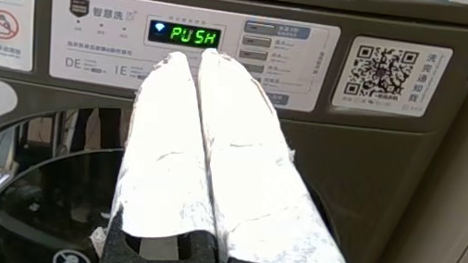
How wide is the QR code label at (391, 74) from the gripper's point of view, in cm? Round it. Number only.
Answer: 10
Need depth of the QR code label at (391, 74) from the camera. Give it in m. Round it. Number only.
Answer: 0.62
